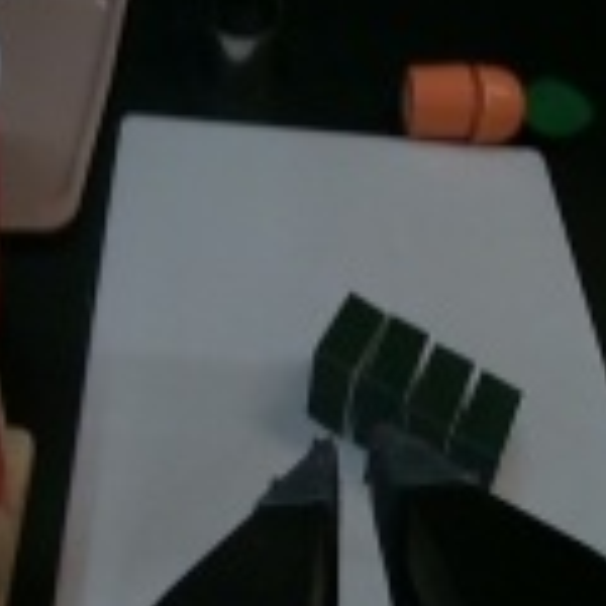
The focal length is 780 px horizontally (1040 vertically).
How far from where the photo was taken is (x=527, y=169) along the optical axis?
0.49m

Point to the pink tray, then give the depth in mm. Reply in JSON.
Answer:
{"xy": [22, 2], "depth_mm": 535}

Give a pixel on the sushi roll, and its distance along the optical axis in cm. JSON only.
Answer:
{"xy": [411, 396], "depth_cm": 34.0}

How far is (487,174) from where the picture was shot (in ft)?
1.60

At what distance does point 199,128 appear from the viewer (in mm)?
481

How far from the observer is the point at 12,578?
313 mm

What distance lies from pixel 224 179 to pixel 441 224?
0.420 ft

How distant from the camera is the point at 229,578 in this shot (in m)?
0.09

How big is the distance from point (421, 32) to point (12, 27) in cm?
28.0

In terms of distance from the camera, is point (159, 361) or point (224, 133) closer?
point (159, 361)

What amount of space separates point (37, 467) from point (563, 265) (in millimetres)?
294

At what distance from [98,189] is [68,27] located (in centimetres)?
12.4

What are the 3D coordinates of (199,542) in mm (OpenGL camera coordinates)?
(-43, -76, -328)

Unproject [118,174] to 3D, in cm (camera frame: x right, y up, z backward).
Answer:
(-10.4, 5.4, -45.1)

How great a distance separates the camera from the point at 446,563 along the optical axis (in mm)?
91

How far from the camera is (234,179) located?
459 mm

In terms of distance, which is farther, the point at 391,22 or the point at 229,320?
the point at 391,22

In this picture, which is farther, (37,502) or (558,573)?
(37,502)

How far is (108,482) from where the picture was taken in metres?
0.34
